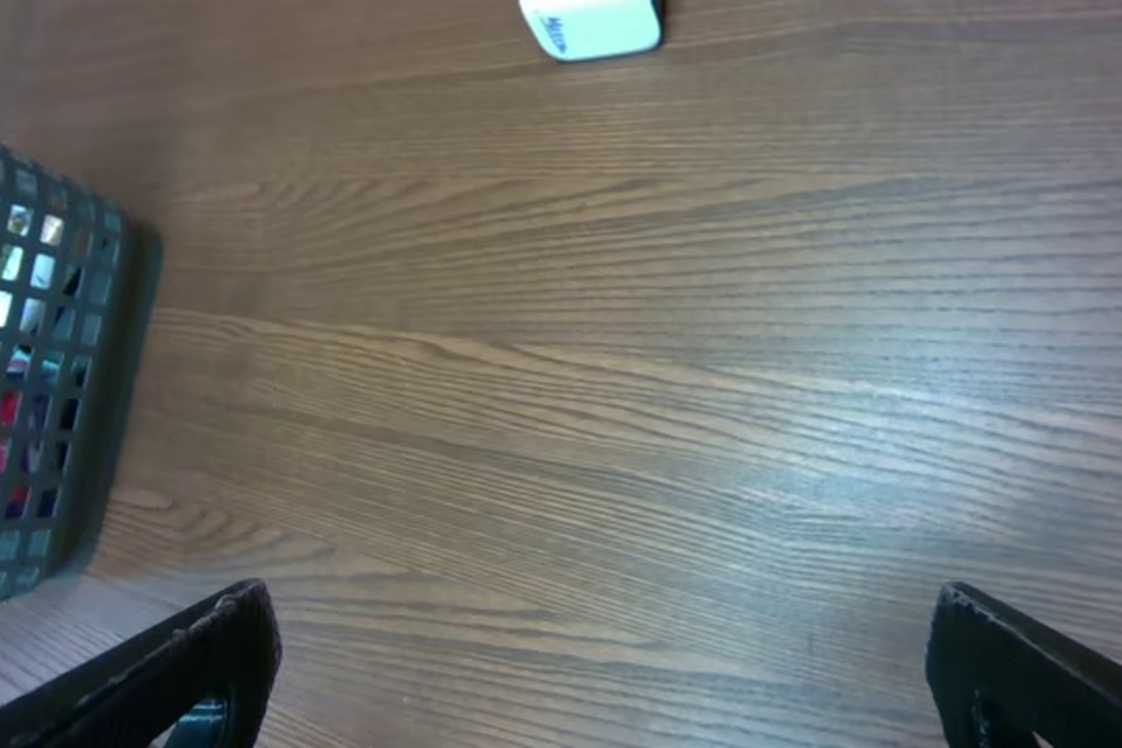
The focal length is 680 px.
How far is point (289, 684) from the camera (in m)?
0.483
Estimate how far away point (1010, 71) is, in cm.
37.0
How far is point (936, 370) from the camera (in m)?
0.357
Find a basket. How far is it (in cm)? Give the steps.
Pixel: (48, 262)
Edge pixels: (49, 171), (49, 574)
Apparent span = 574 - 171 = 403 px
True span: about 33.2 cm
Distance = focal length * true span / apparent span = 680 * 33.2 / 403 = 56.0 cm
